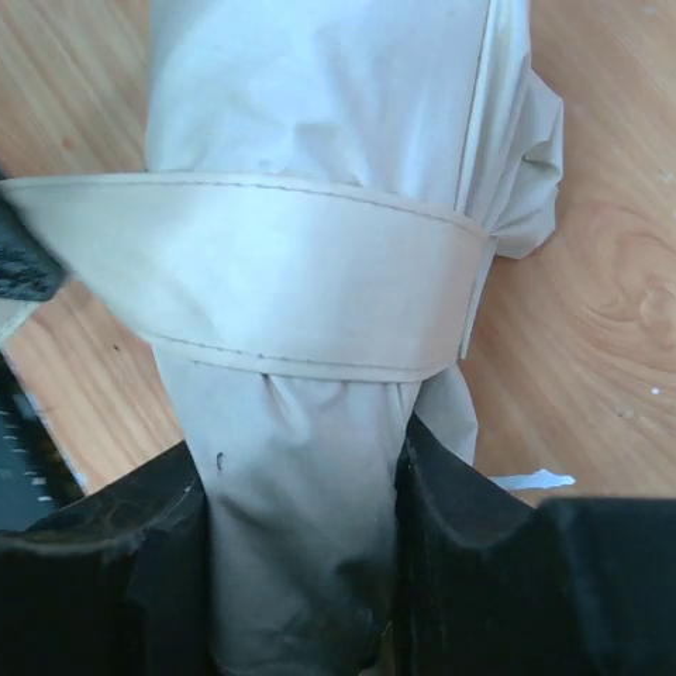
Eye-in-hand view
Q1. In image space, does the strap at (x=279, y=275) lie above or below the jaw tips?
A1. above

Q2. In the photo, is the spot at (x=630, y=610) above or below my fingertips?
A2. below

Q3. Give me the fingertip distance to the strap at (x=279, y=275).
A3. about 2.4 inches

